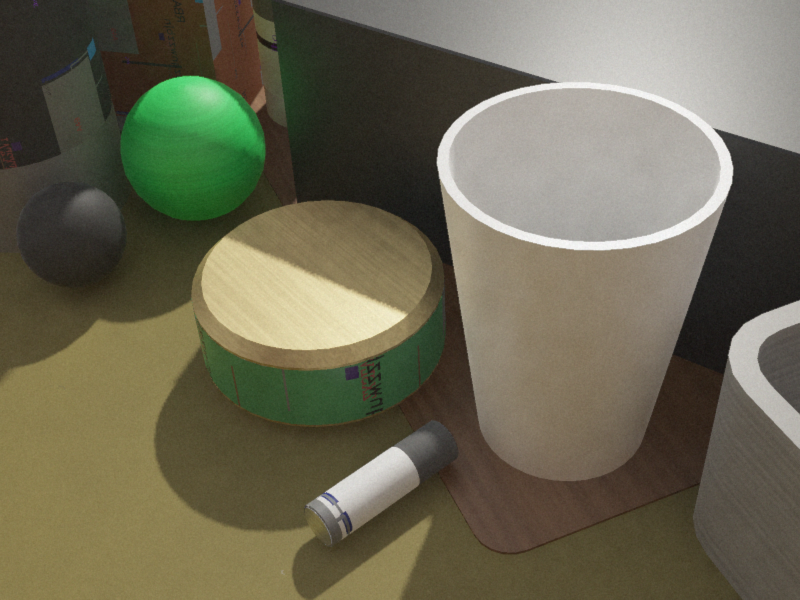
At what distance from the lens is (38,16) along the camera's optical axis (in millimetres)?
387

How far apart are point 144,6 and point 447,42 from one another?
0.509 ft

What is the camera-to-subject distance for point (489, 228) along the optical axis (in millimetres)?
275

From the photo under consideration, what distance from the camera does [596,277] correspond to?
0.27m

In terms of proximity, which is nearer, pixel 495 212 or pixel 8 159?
pixel 495 212

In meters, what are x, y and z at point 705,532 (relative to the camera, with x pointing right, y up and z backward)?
(0.088, -0.067, -0.318)

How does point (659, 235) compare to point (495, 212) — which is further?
point (495, 212)

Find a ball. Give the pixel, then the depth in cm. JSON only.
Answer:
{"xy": [193, 148], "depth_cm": 41.2}

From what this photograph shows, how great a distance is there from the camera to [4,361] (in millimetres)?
394

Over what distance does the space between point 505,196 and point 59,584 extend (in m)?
0.17

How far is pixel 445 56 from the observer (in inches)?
14.26

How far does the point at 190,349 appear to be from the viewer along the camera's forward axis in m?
0.40

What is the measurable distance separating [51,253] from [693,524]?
23.8 centimetres

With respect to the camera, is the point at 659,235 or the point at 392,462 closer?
the point at 659,235

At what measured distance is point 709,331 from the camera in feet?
1.20

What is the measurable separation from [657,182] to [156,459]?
18.0 cm

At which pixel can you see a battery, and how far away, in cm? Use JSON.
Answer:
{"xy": [380, 483], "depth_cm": 32.8}

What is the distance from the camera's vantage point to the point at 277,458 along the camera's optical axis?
14.00 inches

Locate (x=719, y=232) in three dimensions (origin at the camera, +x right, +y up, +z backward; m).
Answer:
(0.098, 0.021, -0.340)
